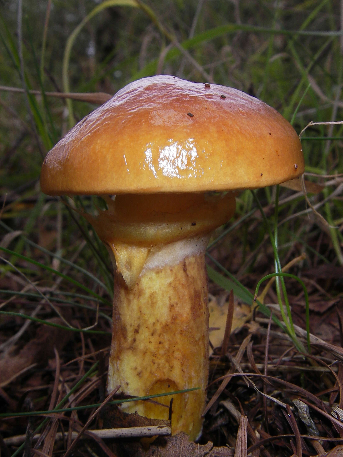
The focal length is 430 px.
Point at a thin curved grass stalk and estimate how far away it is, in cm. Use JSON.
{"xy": [279, 268], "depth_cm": 12.4}
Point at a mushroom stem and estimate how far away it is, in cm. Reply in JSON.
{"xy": [162, 299], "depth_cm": 11.7}
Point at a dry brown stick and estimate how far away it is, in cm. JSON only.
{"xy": [102, 433], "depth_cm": 11.3}
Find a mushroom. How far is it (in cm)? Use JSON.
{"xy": [167, 218], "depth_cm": 11.3}
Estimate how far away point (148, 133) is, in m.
0.095
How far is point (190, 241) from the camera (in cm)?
12.0
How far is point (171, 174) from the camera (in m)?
0.091
